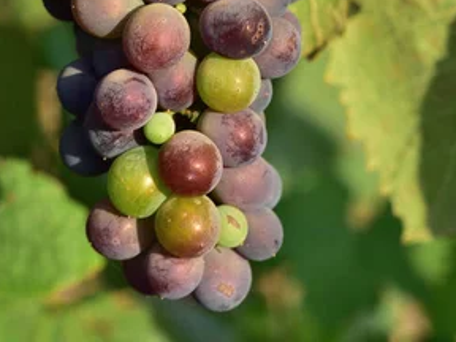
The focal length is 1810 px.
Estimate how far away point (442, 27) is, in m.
0.468
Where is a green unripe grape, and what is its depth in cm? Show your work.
Location: (136, 182)
Edges: (136, 148), (136, 216)
Span in the image = 216 - 148 = 68 px
Physical span ≈ 1.3 cm
Depth = focal length * physical span / span in the image = 1810 * 1.3 / 68 = 34.6 cm
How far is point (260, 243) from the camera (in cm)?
36.9
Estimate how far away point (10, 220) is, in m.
0.520
